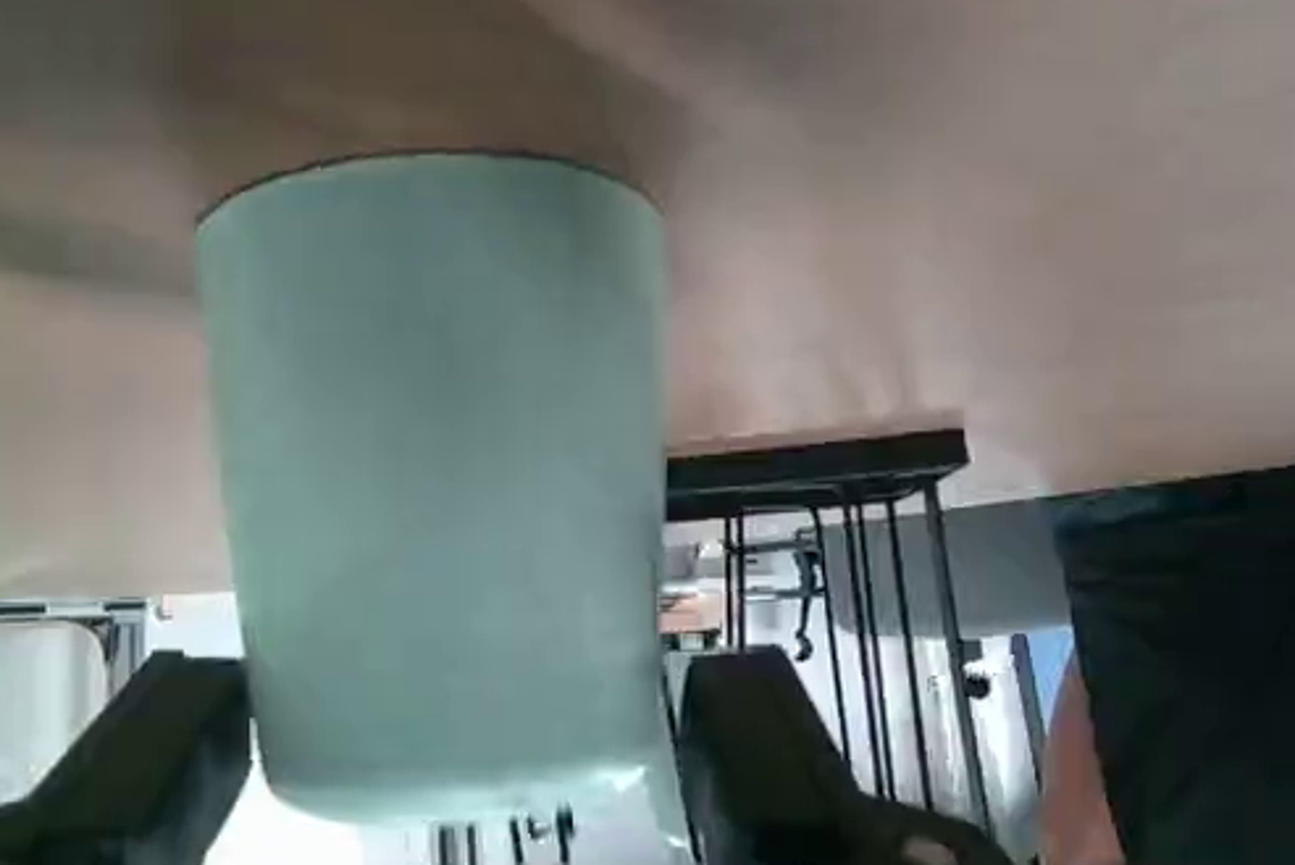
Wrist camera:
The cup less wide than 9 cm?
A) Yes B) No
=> A
